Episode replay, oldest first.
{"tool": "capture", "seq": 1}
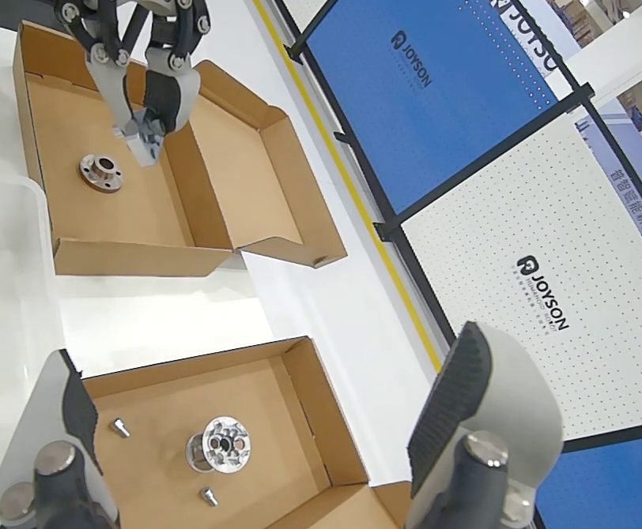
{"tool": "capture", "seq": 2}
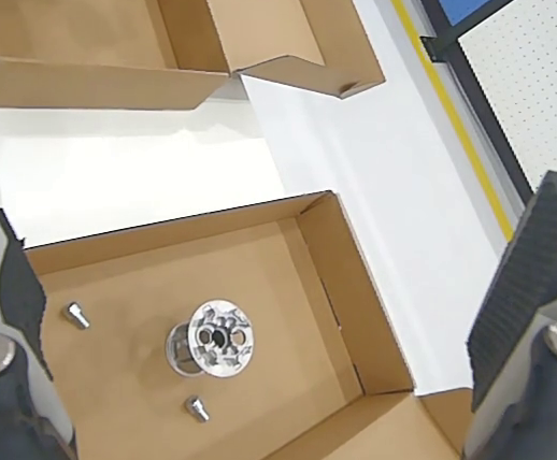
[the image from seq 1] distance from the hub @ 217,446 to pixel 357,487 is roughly 8.1 inches
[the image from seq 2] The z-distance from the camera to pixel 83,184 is 16.8 inches.
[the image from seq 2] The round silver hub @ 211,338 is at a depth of 15.9 inches.
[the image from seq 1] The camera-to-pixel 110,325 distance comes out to 15.2 inches.
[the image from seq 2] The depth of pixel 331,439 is 17.8 inches.
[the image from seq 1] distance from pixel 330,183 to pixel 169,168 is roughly 65.4 inches
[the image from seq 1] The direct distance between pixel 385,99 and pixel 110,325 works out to 88.8 inches.
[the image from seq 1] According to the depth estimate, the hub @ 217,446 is 14.0 inches from the camera.
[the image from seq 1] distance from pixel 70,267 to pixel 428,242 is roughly 77.4 inches
